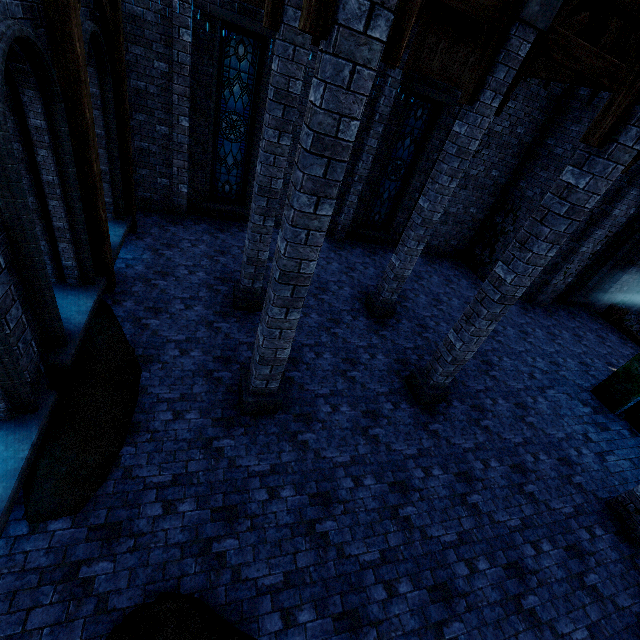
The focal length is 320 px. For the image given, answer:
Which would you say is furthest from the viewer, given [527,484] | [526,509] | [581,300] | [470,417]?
[581,300]

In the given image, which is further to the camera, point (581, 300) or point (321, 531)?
point (581, 300)

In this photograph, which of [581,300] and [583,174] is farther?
[581,300]

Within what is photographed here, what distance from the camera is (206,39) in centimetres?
844

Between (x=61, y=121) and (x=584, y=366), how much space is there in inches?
592

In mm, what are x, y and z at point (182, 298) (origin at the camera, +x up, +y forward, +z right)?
(533, 7930, -3407)

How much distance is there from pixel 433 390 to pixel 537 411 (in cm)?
355

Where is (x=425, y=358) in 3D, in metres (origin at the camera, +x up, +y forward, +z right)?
(-1.06, 8.84, 2.91)

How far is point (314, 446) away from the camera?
232 inches

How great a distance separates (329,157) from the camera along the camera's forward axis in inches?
133

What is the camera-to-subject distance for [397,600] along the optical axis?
4477 millimetres

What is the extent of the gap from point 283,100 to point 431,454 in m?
7.18

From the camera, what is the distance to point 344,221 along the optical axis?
12.6 m

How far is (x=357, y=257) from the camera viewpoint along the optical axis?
12500 millimetres

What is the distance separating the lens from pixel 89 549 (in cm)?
399

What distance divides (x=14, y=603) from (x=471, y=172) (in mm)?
15709

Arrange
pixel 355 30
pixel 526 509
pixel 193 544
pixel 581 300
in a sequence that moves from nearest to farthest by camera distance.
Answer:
pixel 355 30, pixel 193 544, pixel 526 509, pixel 581 300

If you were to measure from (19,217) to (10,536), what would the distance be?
153 inches

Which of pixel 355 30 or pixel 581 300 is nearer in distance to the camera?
pixel 355 30

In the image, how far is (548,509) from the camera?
20.6ft

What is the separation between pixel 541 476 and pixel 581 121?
11.6 m

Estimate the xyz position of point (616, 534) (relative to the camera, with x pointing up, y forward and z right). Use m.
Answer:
(-4.21, 6.28, 5.82)

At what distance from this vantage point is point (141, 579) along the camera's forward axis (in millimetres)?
3914
